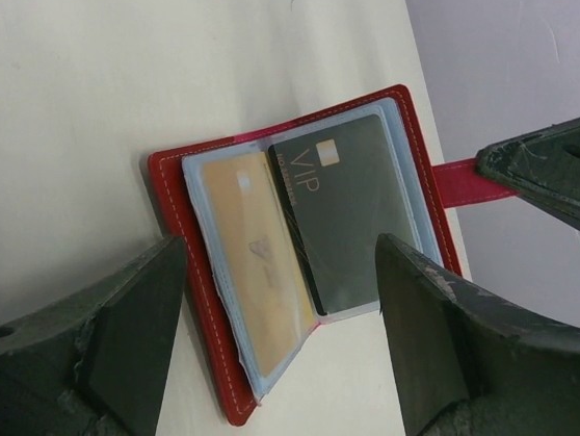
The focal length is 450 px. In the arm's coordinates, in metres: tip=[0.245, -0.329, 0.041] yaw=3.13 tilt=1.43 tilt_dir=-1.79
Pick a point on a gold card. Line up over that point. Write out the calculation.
Gold card: at (237, 178)
Where the gripper would land: (223, 255)
Gap right in the image ≈ 0.004 m
Gap up in the image ≈ 0.031 m
Image right, in the arm's axes = (cos(yaw), sin(yaw)) = (cos(3.13), sin(3.13)) = (-1.000, 0.012)
Image up, in the arm's axes = (-sin(yaw), cos(yaw)) = (-0.012, -1.000)
Move = gap right × image right + gap up × image up = 0.004 × (-1.000, 0.012) + 0.031 × (-0.012, -1.000) = (-0.004, -0.031) m
Goal = tip + move = (0.245, -0.329) + (-0.004, -0.031) = (0.241, -0.360) m
Length of the move = √((-0.004)² + (-0.031)²) = 0.031 m
Already lined up (within 0.02 m)? 0.031 ≥ 0.02, so no
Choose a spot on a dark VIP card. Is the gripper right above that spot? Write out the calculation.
Dark VIP card: at (341, 194)
Where the gripper would land: (223, 255)
Gap right in the image ≈ 0.043 m
Gap up in the image ≈ 0.033 m
Image right, in the arm's axes = (cos(yaw), sin(yaw)) = (cos(3.13), sin(3.13)) = (-1.000, 0.012)
Image up, in the arm's axes = (-sin(yaw), cos(yaw)) = (-0.012, -1.000)
Move = gap right × image right + gap up × image up = 0.043 × (-1.000, 0.012) + 0.033 × (-0.012, -1.000) = (-0.043, -0.032) m
Goal = tip + move = (0.245, -0.329) + (-0.043, -0.032) = (0.202, -0.361) m
Length of the move = √((-0.043)² + (-0.032)²) = 0.054 m
Lined up (within 0.02 m)? 0.054 ≥ 0.02, so no
